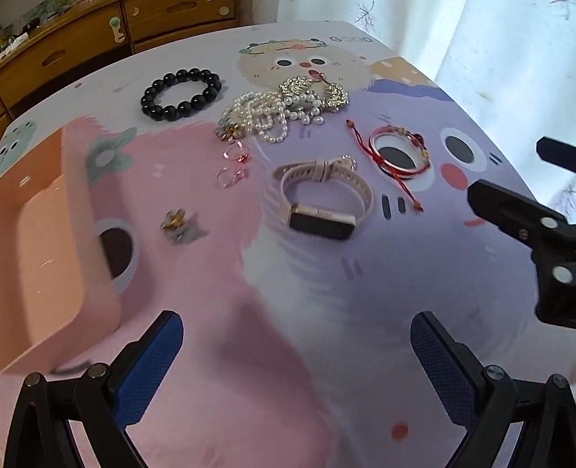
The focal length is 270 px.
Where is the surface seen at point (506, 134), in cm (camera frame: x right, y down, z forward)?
(28.1, -13.0, 24.9)

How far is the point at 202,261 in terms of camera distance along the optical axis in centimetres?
17.3

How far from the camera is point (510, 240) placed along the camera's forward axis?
0.201 m

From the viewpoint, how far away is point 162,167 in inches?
8.12

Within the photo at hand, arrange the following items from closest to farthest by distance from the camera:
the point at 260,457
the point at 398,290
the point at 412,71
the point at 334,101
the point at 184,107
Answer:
the point at 260,457
the point at 398,290
the point at 184,107
the point at 334,101
the point at 412,71

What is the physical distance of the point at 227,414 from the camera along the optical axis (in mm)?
131

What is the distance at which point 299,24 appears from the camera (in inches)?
14.73

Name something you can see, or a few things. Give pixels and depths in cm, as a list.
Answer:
- table (251,379): 14.2 cm

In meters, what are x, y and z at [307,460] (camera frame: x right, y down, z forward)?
(0.011, 0.135, 0.120)

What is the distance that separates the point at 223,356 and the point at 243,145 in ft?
0.547

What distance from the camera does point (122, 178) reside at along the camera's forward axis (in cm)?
20.0

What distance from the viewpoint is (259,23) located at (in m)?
0.555

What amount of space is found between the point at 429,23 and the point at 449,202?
0.937 feet

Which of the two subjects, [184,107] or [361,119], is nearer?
[184,107]

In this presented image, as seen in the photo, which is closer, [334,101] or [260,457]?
[260,457]

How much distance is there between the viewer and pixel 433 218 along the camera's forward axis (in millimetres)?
202

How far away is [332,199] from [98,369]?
18.2 centimetres

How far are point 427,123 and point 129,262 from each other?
1.059 ft
